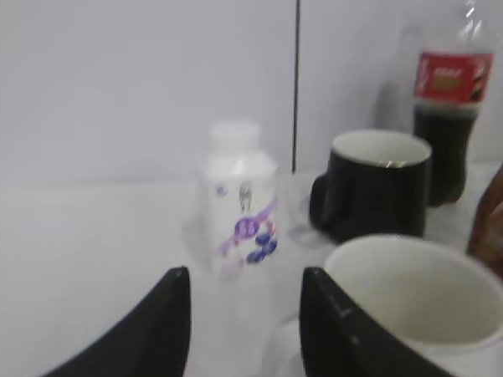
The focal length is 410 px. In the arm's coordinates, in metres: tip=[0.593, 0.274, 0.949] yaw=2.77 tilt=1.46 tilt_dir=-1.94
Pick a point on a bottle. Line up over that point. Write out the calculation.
Bottle: pixel (239, 171)
Where the gripper would land: below the image
Gap right in the image ~ 0.000 m
Gap up in the image ~ 0.172 m
Image right, in the arm's axes = (cos(yaw), sin(yaw)) = (cos(2.77), sin(2.77)) = (-0.932, 0.363)
Image up, in the arm's axes = (-sin(yaw), cos(yaw)) = (-0.363, -0.932)
Move = gap right * image right + gap up * image up = 0.000 * (-0.932, 0.363) + 0.172 * (-0.363, -0.932) = (-0.062, -0.160) m
Target = tip + move = (0.593, 0.274) + (-0.062, -0.160) = (0.531, 0.114) m
Distance to move = sqrt((-0.062)**2 + (-0.160)**2) = 0.172 m
Lined up before the move (within 0.02 m)? 0.172 >= 0.02, so no
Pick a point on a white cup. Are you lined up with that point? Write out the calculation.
White cup: pixel (433, 297)
Where the gripper would land: below the image
Gap right in the image ~ 0.096 m
Gap up in the image ~ 0.067 m
Image right, in the arm's axes = (cos(yaw), sin(yaw)) = (cos(2.77), sin(2.77)) = (-0.932, 0.363)
Image up, in the arm's axes = (-sin(yaw), cos(yaw)) = (-0.363, -0.932)
Move = gap right * image right + gap up * image up = 0.096 * (-0.932, 0.363) + 0.067 * (-0.363, -0.932) = (-0.114, -0.028) m
Target = tip + move = (0.593, 0.274) + (-0.114, -0.028) = (0.479, 0.246) m
Distance to move = sqrt((-0.114)**2 + (-0.028)**2) = 0.117 m
Lined up (within 0.02 m)? 0.117 >= 0.02, so no
